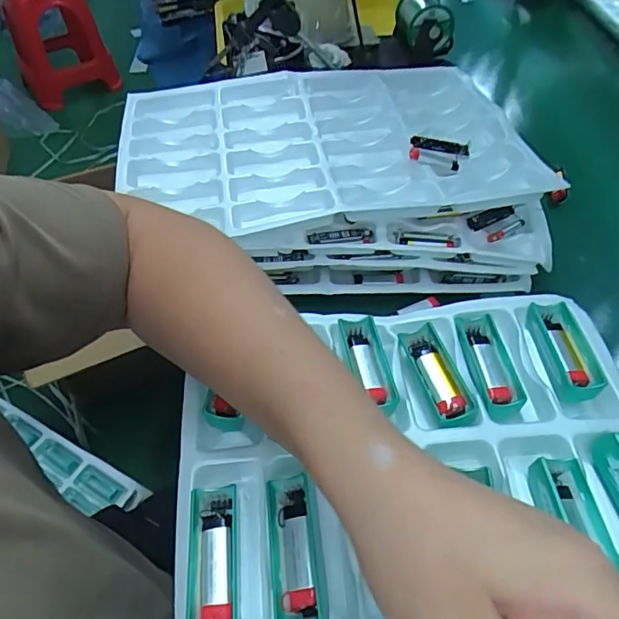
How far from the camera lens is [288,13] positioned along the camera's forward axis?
2.221 ft

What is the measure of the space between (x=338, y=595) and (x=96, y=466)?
33.56 inches

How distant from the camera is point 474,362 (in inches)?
15.06

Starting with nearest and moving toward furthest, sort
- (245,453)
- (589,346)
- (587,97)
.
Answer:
(245,453)
(589,346)
(587,97)

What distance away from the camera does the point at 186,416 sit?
345 millimetres

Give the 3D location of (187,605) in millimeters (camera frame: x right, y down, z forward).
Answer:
(-67, 162, 283)

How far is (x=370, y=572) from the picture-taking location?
0.636ft

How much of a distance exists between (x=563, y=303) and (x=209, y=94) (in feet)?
1.753

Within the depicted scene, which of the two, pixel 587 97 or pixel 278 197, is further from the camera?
pixel 587 97

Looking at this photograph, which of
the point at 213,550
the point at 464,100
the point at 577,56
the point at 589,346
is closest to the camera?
the point at 213,550

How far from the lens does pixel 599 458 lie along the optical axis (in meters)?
0.329

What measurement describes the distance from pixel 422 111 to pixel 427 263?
0.248m

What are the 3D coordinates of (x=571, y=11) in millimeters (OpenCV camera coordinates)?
(610, -694, 1201)

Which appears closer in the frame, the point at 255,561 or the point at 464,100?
the point at 255,561

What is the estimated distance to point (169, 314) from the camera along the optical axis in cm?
30.8

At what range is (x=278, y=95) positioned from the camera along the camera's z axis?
2.252ft

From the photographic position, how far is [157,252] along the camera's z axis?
1.036ft

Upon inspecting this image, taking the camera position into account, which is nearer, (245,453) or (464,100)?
(245,453)

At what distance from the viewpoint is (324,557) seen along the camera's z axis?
0.301m

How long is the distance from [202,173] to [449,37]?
18.72 inches

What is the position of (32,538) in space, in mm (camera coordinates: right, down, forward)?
(-128, 106, 239)

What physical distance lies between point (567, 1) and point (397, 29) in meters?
0.661

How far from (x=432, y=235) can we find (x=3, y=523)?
18.19 inches
